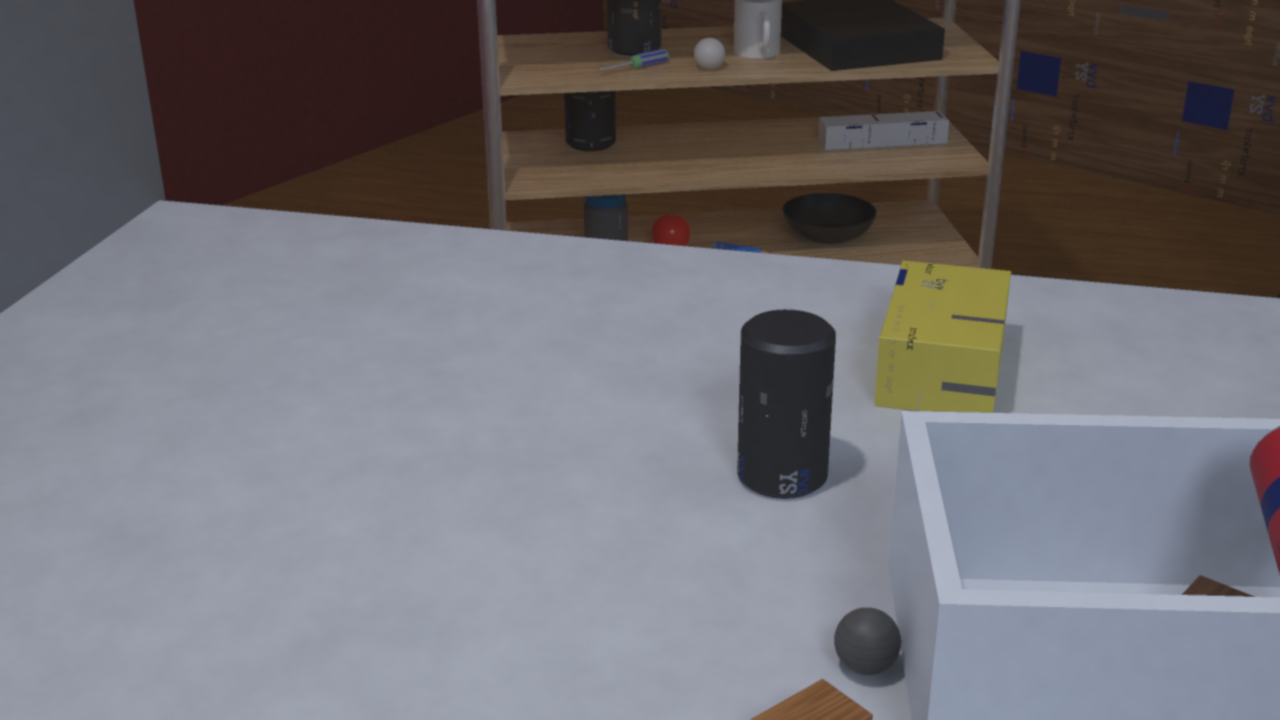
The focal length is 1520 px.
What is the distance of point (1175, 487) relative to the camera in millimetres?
953

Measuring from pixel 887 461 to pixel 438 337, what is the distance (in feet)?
1.362

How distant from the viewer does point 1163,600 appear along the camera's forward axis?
2.550 ft

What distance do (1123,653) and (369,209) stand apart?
2652mm

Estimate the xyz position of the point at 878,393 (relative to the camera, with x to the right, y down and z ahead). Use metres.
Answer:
(0.187, 0.026, 1.198)

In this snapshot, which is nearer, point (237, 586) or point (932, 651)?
point (932, 651)

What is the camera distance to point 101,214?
150.7cm

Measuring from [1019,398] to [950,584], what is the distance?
17.88 inches

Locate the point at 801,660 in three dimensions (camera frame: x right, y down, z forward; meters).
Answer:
(0.098, 0.182, 0.925)

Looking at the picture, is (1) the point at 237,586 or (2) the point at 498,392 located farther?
(2) the point at 498,392

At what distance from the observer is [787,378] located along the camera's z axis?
103.6cm

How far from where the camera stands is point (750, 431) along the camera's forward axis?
1.069 meters

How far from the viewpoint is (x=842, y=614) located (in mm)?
965

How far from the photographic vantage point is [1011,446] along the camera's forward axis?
3.102 feet

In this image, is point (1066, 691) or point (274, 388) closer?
point (1066, 691)

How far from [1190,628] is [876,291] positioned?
0.654 meters

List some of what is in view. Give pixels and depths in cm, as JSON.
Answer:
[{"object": "can", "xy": [785, 402], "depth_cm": 104.5}]

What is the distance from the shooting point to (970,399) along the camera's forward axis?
1.179 metres
